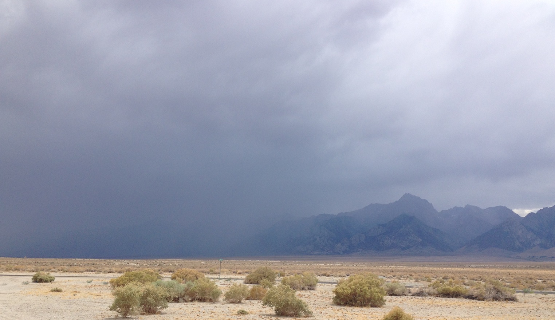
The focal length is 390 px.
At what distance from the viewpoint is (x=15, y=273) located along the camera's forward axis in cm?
5112

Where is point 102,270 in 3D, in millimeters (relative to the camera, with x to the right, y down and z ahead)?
(-25514, 16108, 57250)

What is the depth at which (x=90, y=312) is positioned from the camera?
1948cm

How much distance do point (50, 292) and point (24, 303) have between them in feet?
22.7

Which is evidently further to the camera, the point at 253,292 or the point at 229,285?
the point at 229,285

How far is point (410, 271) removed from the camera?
258ft

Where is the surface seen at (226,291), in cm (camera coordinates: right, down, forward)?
(-382, 982, 2939)

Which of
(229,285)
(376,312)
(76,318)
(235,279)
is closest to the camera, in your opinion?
(76,318)

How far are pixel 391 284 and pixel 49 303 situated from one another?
1022 inches

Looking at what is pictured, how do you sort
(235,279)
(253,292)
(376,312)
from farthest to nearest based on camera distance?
(235,279) > (253,292) > (376,312)

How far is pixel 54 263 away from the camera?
77.8 meters

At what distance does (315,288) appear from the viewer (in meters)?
37.0

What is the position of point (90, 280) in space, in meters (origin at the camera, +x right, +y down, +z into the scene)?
(-18.12, 11.72, 38.12)

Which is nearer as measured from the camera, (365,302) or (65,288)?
(365,302)

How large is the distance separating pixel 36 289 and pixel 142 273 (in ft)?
27.8

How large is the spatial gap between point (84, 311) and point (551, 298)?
3639cm

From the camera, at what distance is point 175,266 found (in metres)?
72.5

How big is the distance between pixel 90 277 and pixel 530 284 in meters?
52.1

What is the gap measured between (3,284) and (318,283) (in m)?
30.9

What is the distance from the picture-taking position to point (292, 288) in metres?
35.2

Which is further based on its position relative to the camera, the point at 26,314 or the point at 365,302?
the point at 365,302

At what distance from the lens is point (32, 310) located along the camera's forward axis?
19.7 metres

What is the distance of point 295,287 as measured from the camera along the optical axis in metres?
35.8
